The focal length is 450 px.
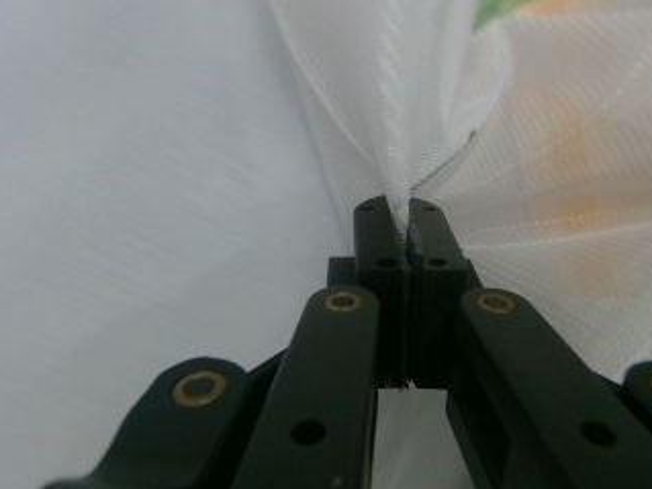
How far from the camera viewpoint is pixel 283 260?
0.379ft

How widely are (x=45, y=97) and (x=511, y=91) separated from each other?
0.392 feet

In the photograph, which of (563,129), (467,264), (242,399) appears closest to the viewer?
(242,399)

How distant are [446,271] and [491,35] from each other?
2.74 inches

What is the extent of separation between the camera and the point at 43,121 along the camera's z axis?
0.119m

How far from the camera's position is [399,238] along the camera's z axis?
0.312ft

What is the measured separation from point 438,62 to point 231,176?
6.0 centimetres

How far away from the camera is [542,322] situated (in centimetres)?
7.0

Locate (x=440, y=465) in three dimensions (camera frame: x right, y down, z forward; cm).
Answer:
(2.5, 4.8, 9.3)

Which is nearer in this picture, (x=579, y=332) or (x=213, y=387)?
(x=213, y=387)

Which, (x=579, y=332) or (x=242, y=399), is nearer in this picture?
(x=242, y=399)

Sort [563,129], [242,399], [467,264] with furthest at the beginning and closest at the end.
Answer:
[563,129] > [467,264] > [242,399]

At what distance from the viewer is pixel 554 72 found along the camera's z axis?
0.110 meters

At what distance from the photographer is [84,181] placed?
0.117 m

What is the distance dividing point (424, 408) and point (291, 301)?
42mm

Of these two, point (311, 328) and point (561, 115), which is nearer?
point (311, 328)

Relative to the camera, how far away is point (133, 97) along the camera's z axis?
12.1 cm

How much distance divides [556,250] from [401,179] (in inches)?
1.69

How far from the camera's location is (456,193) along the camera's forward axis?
4.17 inches

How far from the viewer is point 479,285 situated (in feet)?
0.284

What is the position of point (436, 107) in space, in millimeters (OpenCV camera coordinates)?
(27, -34, 108)

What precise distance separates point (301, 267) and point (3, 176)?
0.252ft

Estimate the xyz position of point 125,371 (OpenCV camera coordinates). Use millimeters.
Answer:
(-48, 30, 110)
